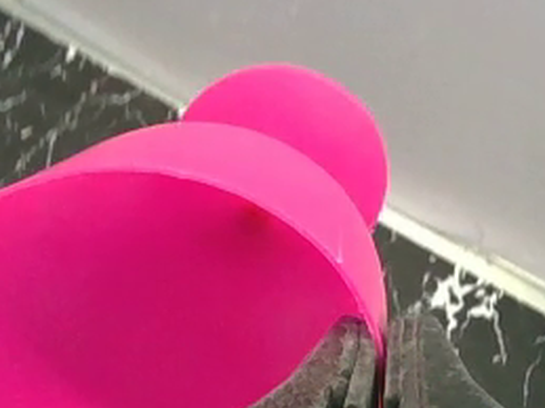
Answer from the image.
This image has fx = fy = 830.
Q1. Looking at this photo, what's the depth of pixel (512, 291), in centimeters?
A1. Roughly 69 cm

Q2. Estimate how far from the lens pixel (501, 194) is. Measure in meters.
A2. Roughly 0.66 m

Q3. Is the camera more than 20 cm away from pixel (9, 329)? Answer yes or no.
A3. No

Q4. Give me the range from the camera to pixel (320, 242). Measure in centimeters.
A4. Roughly 12 cm

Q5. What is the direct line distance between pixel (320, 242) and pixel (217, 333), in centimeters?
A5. Roughly 6 cm

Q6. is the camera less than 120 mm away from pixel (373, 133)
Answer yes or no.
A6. No

